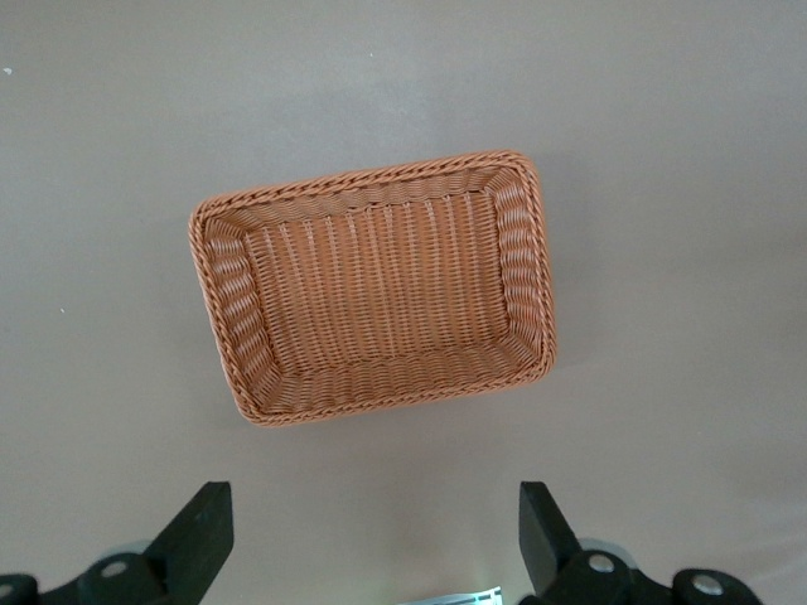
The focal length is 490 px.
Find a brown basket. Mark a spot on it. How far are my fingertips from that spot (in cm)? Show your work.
Where the fingertips would meet: at (376, 492), depth: about 16.4 cm
Brown basket: at (366, 290), depth: about 54.5 cm
Ahead = object depth - fingertip depth = 54.5 - 16.4 = 38.1 cm
Right of the fingertips: about -3.5 cm
Down from the fingertips: about -8.2 cm
Distance = sqrt(ahead^2 + right^2 + down^2) = sqrt(38.1^2 + (-3.5)^2 + (-8.2)^2) = 39.1 cm
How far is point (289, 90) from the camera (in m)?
0.501
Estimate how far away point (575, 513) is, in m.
0.633
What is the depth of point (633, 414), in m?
0.605
